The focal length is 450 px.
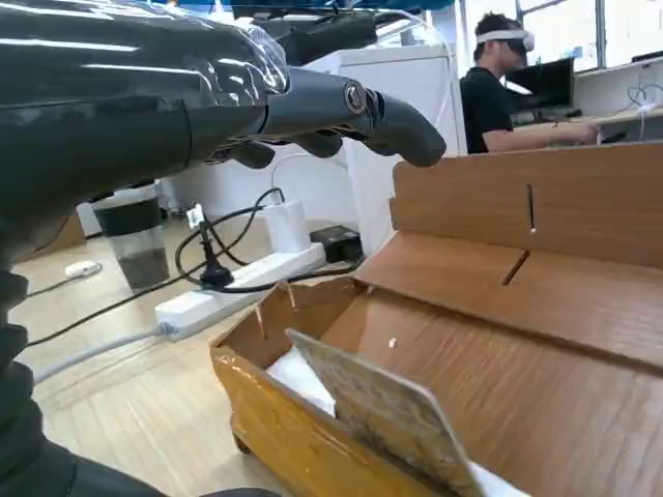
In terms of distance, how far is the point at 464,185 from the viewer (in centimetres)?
25.9

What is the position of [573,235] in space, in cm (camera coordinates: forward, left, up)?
(22.4, -11.9, 0.6)

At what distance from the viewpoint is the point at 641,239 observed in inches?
7.98

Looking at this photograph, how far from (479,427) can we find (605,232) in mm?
110

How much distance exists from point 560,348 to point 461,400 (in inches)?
1.89

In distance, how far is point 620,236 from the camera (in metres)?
0.21

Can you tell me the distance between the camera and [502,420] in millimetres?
178

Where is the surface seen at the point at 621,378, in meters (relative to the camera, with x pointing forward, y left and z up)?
(0.173, -0.111, -0.050)

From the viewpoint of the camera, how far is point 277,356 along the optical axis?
0.25m

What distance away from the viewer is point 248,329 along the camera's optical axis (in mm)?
237

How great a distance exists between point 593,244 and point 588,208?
0.02 m

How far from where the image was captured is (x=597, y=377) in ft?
0.58

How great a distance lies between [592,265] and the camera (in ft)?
0.71

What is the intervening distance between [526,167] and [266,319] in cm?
15.7

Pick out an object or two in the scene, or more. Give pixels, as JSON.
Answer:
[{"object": "patterned card", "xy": [386, 413]}]
